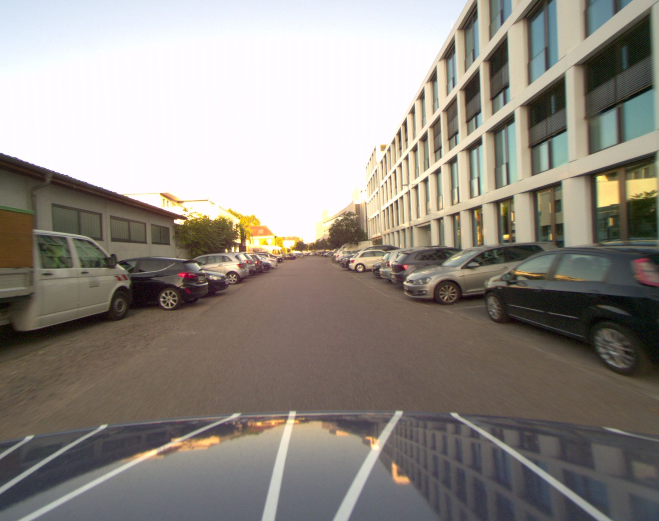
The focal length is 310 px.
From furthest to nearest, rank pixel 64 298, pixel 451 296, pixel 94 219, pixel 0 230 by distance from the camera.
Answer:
pixel 94 219 → pixel 451 296 → pixel 64 298 → pixel 0 230

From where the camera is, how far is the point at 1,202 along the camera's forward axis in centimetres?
681

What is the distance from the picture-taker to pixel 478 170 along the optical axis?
740 inches

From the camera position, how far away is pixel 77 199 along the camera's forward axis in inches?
375

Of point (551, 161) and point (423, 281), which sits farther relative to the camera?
point (551, 161)

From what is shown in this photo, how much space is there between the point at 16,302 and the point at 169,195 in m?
46.6

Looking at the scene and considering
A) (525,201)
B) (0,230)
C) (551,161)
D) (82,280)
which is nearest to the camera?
(0,230)

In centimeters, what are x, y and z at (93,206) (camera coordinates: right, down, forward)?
(-854, -194, 1033)

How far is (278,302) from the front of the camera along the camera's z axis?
10.0m

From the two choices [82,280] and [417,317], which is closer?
[82,280]

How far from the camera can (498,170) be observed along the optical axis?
1600cm

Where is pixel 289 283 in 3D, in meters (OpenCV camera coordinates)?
(-2.15, 1.17, 15.76)

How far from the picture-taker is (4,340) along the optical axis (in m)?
5.33

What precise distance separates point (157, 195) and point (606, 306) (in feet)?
158

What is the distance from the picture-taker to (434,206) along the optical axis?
2420 cm

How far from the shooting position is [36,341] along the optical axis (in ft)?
17.4

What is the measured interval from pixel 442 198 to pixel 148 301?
819 inches

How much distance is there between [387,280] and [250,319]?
24.4 feet

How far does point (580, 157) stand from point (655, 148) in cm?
236

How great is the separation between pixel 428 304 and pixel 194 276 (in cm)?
642

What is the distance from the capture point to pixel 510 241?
1513cm

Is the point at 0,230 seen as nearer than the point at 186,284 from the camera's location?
Yes

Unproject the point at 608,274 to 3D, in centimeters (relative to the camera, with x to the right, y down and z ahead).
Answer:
(334, 16, 426)
